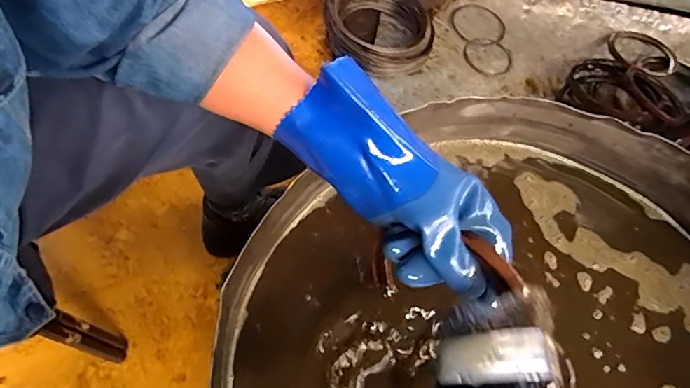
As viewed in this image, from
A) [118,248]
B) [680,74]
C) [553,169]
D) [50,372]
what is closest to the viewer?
[553,169]

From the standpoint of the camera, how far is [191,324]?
2.398 feet

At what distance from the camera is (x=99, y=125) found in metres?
0.40

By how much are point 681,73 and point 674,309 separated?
684mm

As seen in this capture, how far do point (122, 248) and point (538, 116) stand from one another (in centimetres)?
65.5

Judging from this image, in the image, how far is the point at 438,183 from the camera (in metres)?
0.34

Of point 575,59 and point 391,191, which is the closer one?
point 391,191

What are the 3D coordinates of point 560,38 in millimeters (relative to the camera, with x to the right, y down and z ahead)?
(466, -339, 1007)

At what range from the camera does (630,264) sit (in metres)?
0.51

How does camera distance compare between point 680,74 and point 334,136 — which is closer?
point 334,136

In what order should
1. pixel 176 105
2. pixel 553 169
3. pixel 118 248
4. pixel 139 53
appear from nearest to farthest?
1. pixel 139 53
2. pixel 176 105
3. pixel 553 169
4. pixel 118 248

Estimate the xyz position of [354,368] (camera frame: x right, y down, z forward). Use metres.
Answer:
(0.009, 0.161, 0.441)

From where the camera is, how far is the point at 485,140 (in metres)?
0.55

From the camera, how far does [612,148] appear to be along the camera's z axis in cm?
50.7

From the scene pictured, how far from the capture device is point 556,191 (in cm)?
53.4

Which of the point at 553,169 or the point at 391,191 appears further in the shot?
the point at 553,169

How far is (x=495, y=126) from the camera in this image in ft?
1.75

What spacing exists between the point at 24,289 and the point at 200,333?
1.114ft

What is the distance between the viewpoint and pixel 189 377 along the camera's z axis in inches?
27.36

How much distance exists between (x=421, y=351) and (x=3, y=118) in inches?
14.93

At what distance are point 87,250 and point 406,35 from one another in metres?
0.72

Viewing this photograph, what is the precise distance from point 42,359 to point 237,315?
1.450 feet

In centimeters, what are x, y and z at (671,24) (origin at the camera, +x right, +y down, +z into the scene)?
(70.2, -36.6, 99.9)
